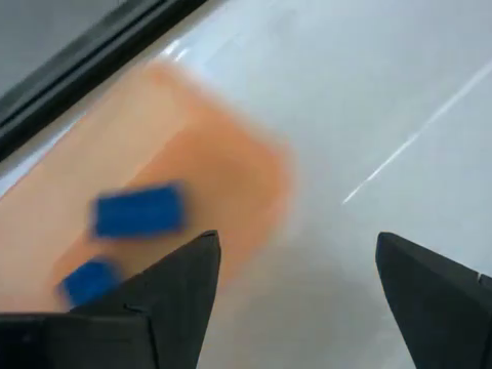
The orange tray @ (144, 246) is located 173mm from the end effector's fingertips.
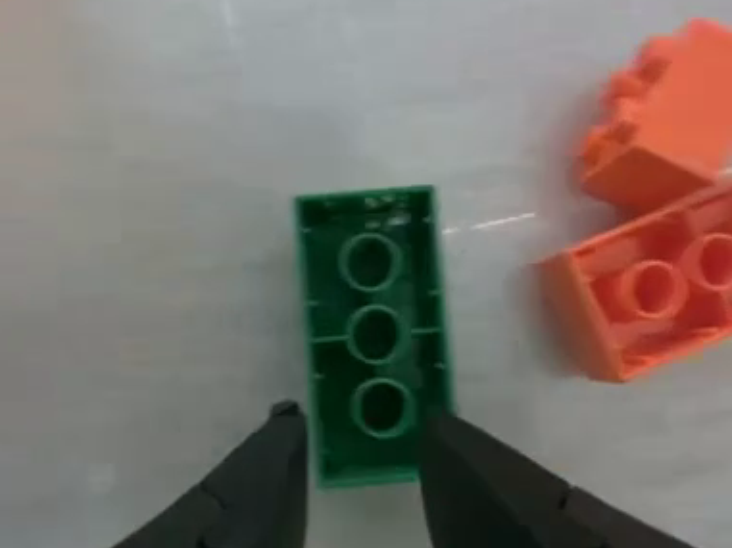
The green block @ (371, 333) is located 25mm from the end effector's fingertips.
